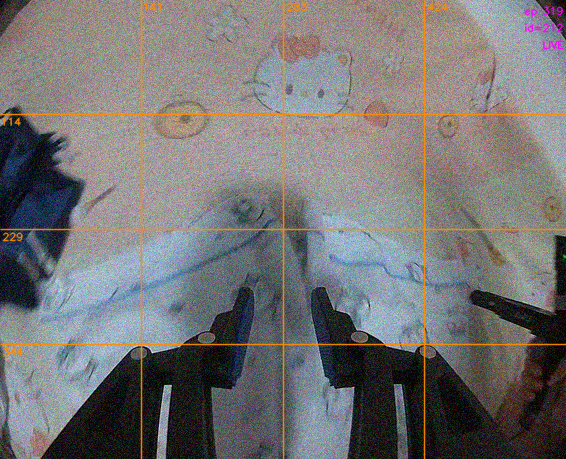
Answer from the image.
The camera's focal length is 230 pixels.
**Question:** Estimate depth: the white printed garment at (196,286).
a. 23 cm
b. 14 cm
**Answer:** b

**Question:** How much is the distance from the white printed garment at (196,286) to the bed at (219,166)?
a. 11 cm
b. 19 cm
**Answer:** a

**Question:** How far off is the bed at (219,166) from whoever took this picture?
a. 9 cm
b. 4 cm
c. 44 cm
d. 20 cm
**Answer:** d

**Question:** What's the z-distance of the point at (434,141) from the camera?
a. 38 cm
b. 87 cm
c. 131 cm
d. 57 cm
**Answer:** a

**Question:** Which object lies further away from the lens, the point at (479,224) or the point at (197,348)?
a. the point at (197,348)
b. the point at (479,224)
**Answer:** b

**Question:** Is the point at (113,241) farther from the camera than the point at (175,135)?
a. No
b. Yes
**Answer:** a

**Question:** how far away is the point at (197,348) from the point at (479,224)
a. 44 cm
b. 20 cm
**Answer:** a

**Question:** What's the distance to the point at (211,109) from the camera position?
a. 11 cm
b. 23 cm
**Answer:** b

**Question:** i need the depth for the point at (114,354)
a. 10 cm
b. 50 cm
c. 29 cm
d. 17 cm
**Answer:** a

